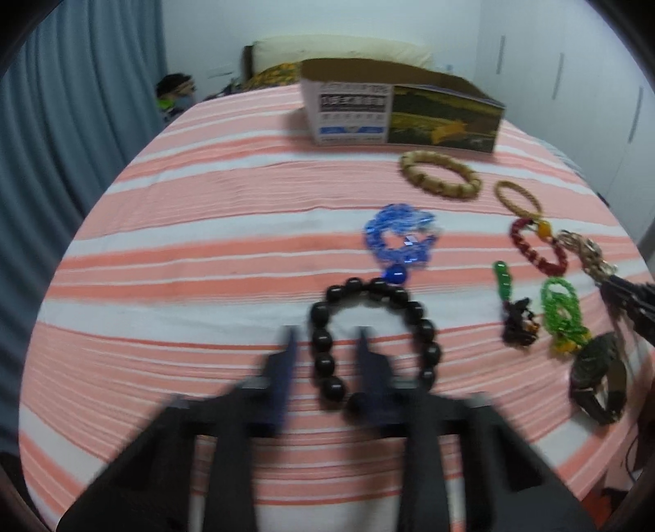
Question: Guess how far the spot at pixel (x=520, y=332) is from the lens. Measure in cm. Leave out the unit.
Answer: 11.5

Question: Find the distance between the spot at pixel (x=454, y=294) and the camera. Measure in cm. Leave out the unit.
Answer: 14.3

Question: Estimate the camera's range to the spot at pixel (x=360, y=255). Measure in cm. Leave out the unit.
Answer: 16.2

Question: Give the depth of the spot at pixel (x=143, y=284) relative to the camera. Measure in cm. Leave out the unit.
Answer: 14.5

Question: Check whether the distance from the camera to the spot at pixel (x=340, y=297) exceeds 7 centimeters.
Answer: yes

